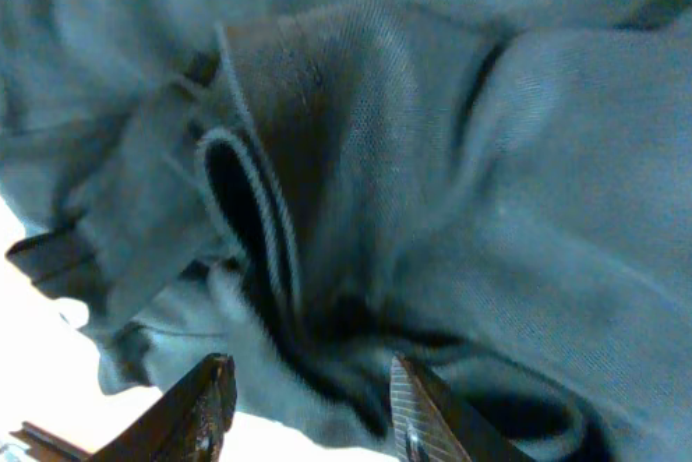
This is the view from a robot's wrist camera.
| the fabric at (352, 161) relative to gripper (millimetres; positive means right and down and forward) | 12, -28, 56 |
